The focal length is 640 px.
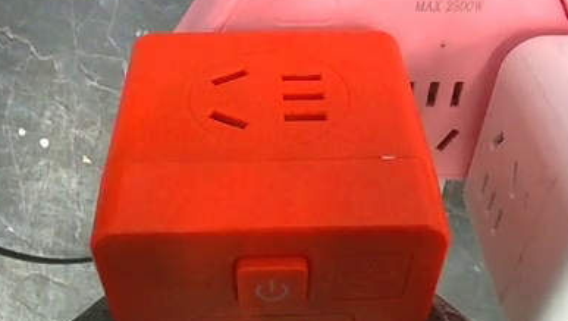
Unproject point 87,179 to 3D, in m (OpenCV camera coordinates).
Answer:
(-0.061, 0.006, 0.198)

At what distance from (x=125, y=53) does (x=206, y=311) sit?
110mm

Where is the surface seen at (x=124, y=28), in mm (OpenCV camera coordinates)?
(-49, -40, 197)

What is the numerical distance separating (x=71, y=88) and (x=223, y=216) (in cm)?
11.4

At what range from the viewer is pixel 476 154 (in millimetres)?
162

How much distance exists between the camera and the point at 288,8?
0.483 feet

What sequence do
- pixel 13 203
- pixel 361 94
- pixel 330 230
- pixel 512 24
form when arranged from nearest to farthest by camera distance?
1. pixel 330 230
2. pixel 361 94
3. pixel 512 24
4. pixel 13 203

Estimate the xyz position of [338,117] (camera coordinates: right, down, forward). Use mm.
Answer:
(10, -8, 119)

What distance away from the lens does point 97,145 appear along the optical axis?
198mm

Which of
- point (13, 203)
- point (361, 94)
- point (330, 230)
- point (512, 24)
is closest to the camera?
point (330, 230)

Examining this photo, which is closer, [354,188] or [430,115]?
[354,188]

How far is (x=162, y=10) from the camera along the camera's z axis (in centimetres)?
19.8

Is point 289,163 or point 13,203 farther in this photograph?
point 13,203

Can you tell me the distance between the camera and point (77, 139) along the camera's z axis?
7.77 inches

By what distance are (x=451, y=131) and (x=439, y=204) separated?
0.065m

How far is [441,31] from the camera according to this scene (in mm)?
152

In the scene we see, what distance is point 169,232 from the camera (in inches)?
3.92

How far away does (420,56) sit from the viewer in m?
0.155

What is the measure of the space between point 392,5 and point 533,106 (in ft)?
0.128

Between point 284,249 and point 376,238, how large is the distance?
1.5 cm

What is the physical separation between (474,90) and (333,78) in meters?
0.050

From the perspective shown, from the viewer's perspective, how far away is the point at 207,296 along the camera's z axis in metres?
0.109
